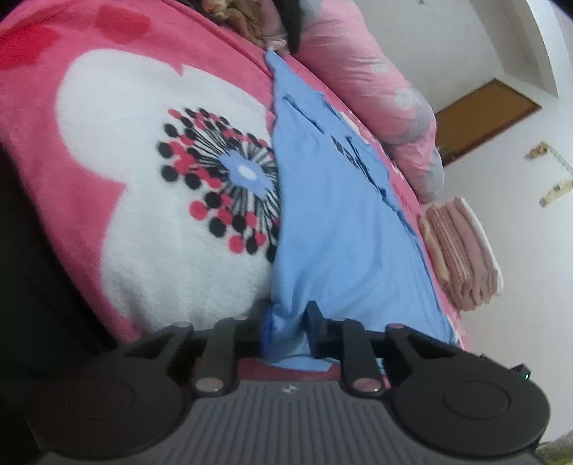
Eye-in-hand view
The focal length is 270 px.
How far is point (x=482, y=89) from me, looking through this camera? No need to be exact.
198 centimeters
Find the depth of point (x=219, y=231). No need to be exact.
14 centimeters
What's the distance from my viewpoint to point (x=241, y=219)? No need to be exact.
15 centimeters
Range to point (x=385, y=230)? No need to be exact.
37 centimeters
